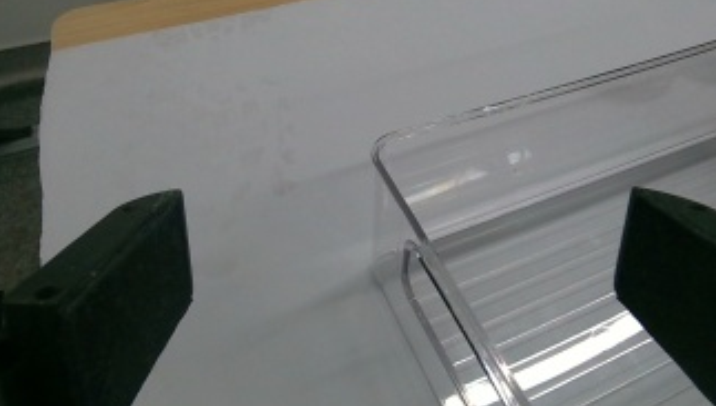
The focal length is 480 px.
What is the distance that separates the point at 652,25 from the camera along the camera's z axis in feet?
1.19

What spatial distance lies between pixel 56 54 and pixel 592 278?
370 mm

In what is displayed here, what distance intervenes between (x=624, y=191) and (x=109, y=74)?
327 millimetres

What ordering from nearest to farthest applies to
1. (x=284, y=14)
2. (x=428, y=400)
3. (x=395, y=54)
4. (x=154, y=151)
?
(x=428, y=400)
(x=154, y=151)
(x=395, y=54)
(x=284, y=14)

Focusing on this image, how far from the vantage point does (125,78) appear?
31.6 centimetres

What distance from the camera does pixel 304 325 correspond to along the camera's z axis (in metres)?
0.21

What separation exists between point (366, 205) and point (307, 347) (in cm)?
8.0

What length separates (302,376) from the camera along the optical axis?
197 millimetres

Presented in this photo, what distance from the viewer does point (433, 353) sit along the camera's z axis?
202mm

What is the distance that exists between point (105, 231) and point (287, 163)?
19.6cm

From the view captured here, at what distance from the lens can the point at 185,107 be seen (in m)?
0.30

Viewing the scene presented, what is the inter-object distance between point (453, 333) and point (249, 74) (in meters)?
0.21

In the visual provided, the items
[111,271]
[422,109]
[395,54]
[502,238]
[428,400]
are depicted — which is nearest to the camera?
[111,271]

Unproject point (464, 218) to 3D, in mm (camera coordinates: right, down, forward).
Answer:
(54, 8, 244)

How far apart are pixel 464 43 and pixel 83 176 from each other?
10.38 inches

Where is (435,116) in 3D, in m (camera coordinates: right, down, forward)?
(0.047, -0.053, 0.294)

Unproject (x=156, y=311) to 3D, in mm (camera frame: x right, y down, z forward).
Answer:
(-33, 18, 79)

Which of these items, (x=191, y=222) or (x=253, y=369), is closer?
(x=253, y=369)

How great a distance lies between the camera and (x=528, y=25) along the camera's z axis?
1.184ft

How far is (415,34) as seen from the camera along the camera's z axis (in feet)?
1.15

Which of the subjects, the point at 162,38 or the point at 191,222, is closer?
the point at 191,222

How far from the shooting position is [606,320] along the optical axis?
212mm

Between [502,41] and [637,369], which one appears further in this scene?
[502,41]
